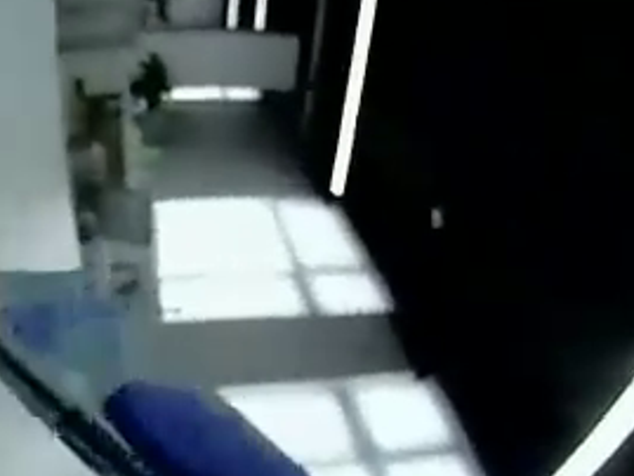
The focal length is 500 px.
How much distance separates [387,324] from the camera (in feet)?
11.844

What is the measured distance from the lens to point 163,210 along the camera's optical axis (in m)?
4.452

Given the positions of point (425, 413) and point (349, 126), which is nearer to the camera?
point (425, 413)

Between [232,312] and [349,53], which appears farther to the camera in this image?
[349,53]

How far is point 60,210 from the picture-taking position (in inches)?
34.89

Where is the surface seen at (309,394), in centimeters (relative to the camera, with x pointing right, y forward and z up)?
(-3.5, 295.9, -95.2)

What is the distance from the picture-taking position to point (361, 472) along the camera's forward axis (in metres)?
2.541

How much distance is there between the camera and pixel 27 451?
52.4 centimetres

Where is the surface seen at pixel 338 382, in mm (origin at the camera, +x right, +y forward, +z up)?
(142, 3066, -905)

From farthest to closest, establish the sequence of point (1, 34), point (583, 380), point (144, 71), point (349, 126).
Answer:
point (349, 126) → point (144, 71) → point (583, 380) → point (1, 34)

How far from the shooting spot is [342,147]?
446.3 centimetres

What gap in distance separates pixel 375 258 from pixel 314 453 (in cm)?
203.8

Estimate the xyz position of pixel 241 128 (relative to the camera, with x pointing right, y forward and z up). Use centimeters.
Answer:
(-91.2, 623.3, 141.1)

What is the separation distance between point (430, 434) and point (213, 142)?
4207 millimetres

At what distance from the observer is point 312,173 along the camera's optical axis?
216.62 inches

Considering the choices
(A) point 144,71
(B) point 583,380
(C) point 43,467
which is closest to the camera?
(C) point 43,467

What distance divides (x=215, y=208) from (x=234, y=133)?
1.797 m

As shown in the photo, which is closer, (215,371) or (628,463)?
(628,463)

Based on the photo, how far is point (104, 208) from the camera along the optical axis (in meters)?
2.925

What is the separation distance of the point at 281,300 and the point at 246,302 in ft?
0.861

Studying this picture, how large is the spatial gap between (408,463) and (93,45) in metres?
2.561

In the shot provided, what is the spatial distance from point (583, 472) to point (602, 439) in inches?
7.56

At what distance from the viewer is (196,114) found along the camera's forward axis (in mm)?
6421
